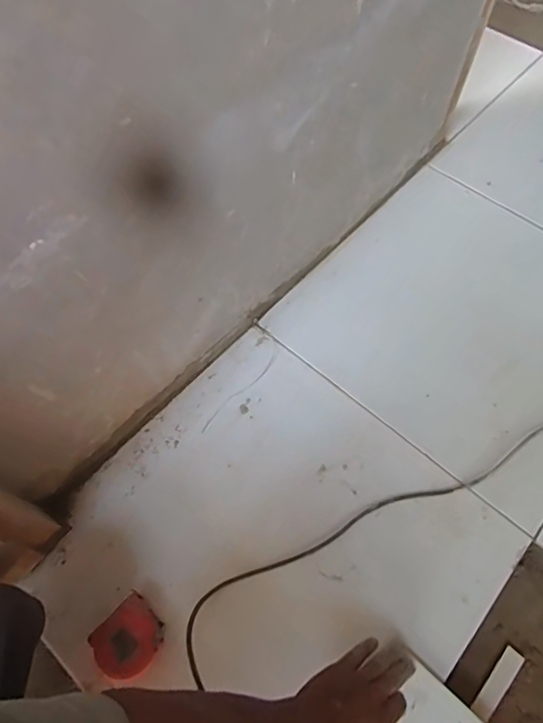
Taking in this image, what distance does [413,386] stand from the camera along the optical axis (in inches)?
30.19

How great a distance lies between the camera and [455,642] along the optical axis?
0.604 meters

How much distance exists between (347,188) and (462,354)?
0.319 m

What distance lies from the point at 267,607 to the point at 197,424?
261 millimetres

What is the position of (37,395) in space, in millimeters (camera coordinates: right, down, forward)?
(-237, 34, 503)

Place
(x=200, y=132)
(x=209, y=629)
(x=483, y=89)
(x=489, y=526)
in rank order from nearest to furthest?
(x=200, y=132) < (x=209, y=629) < (x=489, y=526) < (x=483, y=89)

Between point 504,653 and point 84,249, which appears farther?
point 504,653

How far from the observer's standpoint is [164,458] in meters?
0.705

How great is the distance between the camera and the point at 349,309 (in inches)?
33.07

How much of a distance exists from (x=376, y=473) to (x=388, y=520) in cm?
6.4

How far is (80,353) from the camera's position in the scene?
513 mm

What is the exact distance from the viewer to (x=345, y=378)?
30.47 inches

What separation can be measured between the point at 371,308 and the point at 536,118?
0.632 meters

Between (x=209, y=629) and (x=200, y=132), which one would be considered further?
(x=209, y=629)

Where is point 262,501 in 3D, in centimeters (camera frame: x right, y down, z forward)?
(-1.2, 19.0, 67.6)

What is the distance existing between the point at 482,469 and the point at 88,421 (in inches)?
20.87

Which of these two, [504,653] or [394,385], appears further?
[394,385]

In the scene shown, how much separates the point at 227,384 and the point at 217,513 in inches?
7.51

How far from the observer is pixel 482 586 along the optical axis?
2.068 ft

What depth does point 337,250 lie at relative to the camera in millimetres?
895

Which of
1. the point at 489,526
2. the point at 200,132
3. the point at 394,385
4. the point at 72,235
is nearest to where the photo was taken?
the point at 72,235

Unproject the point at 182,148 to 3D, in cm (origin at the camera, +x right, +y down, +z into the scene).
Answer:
(-8.0, -19.1, 44.5)

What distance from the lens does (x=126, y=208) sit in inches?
17.19
